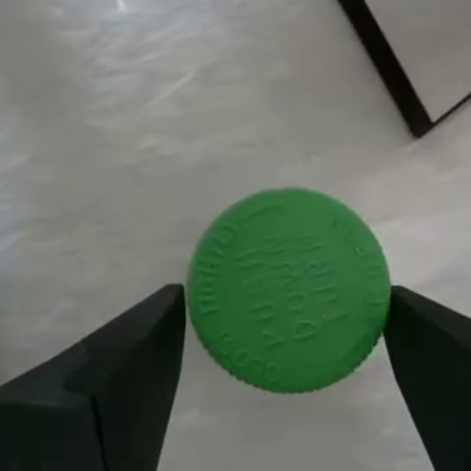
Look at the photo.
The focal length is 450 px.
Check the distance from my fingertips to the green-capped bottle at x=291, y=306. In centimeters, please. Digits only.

1.3

